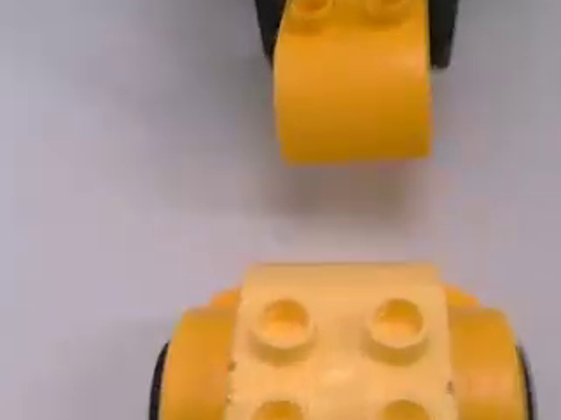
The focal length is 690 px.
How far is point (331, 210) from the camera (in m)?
0.168
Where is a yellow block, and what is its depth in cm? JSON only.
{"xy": [350, 48], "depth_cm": 13.7}
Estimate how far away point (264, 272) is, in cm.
11.0
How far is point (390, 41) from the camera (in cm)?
13.7
